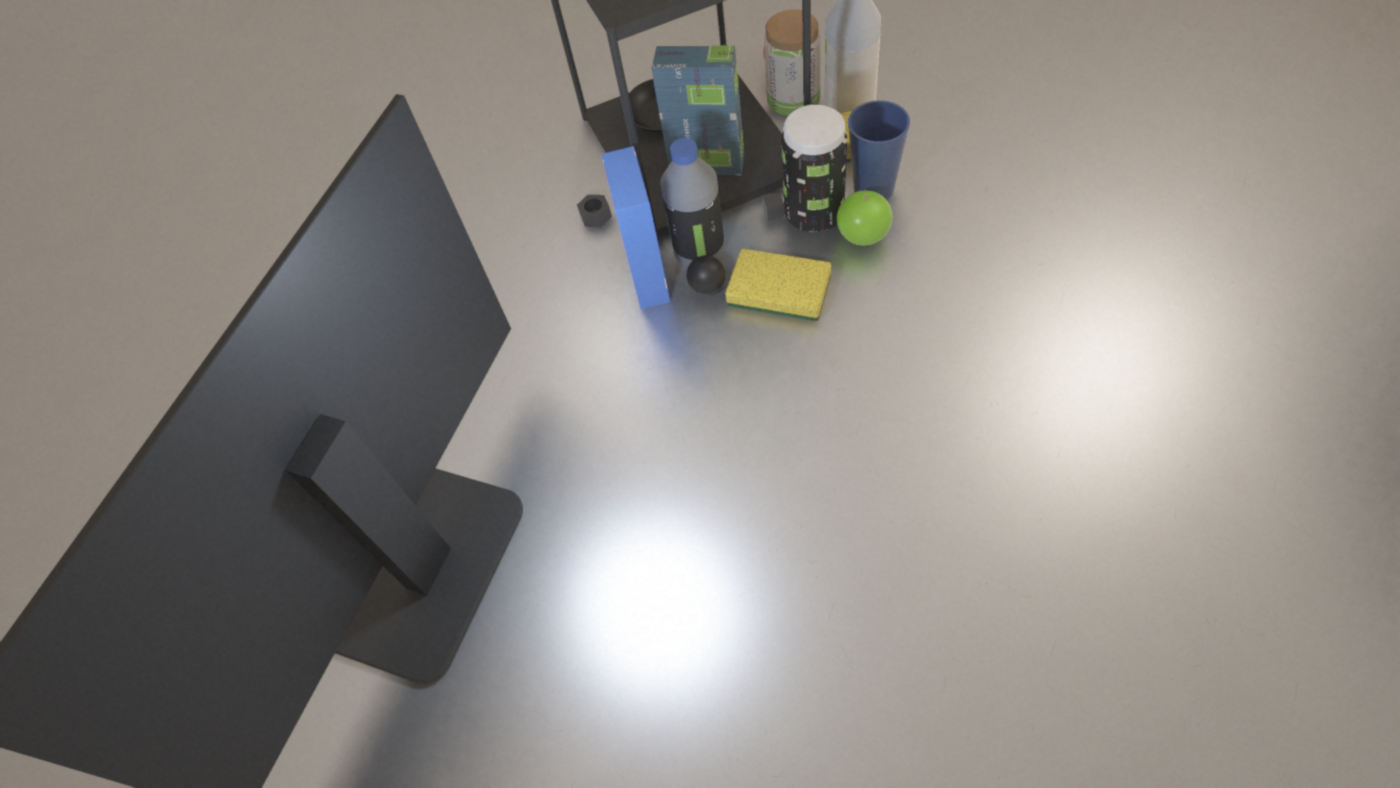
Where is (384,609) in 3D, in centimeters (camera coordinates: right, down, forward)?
(-32.7, 22.3, 98.8)

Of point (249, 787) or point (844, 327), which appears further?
point (844, 327)

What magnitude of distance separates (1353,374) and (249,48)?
63.25 inches

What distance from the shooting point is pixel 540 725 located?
91.8 centimetres

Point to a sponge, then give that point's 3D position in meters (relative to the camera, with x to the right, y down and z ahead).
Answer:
(779,284), at (0.095, -0.131, 1.141)

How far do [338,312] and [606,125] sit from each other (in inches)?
25.39

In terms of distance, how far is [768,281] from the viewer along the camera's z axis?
1.145 meters

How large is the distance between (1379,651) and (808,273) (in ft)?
2.228

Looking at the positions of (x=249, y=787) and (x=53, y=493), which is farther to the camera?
(x=53, y=493)

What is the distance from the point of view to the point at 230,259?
1290 mm

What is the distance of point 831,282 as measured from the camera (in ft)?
3.821

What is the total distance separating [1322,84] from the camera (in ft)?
4.115

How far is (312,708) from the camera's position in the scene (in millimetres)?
950

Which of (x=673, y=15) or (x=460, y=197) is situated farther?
(x=460, y=197)

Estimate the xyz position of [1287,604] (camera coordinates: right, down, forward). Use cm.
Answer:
(55.8, 20.0, 90.7)

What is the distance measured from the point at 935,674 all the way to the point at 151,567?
668mm

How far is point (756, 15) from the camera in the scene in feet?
4.749

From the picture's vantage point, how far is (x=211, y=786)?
30.61 inches

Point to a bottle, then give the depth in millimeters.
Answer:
(692, 204), 1102 millimeters
